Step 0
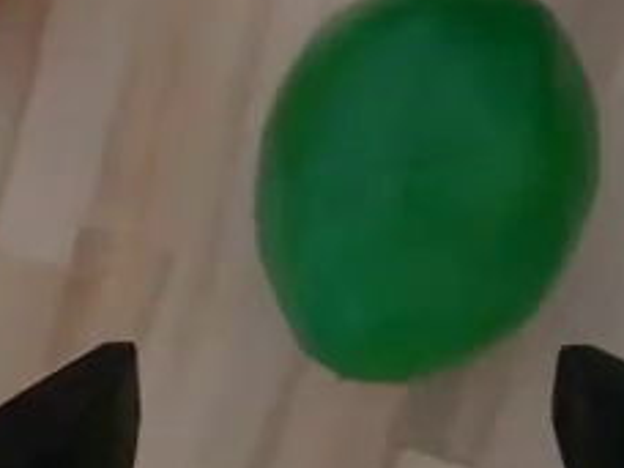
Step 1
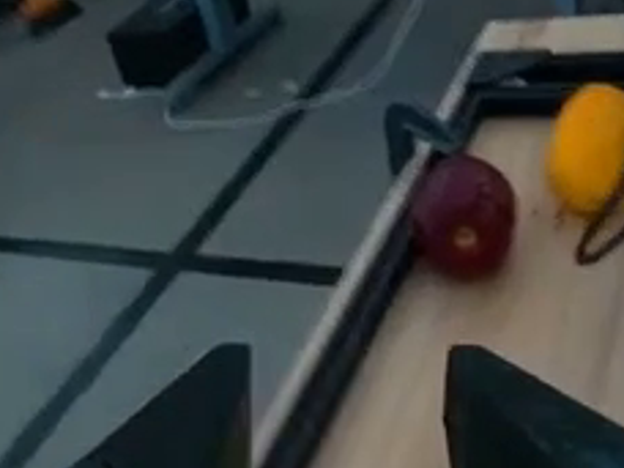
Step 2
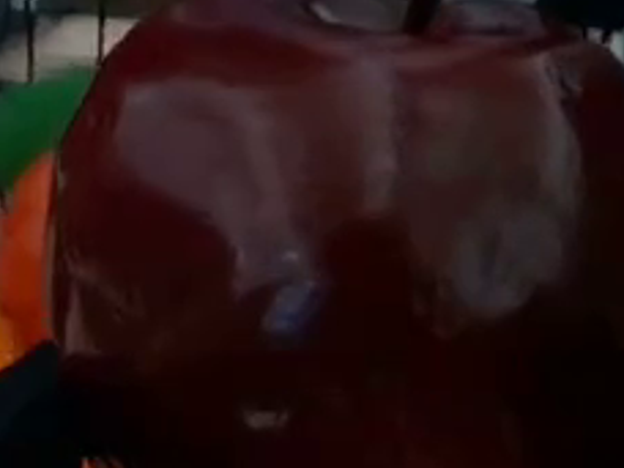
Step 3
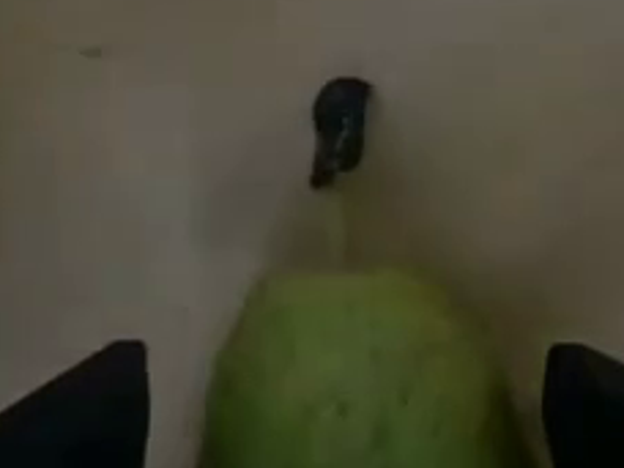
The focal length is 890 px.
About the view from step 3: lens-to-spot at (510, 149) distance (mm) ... 110
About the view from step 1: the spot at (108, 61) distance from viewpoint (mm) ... 3466
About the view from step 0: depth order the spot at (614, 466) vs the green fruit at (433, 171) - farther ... green fruit at (433, 171)
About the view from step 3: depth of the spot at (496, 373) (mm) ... 108
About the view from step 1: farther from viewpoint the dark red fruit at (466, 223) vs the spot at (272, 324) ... spot at (272, 324)
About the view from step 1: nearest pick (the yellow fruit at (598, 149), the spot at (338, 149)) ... yellow fruit at (598, 149)
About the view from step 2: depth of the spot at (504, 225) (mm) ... 79
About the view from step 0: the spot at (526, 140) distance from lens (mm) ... 165
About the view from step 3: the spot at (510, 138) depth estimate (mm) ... 109
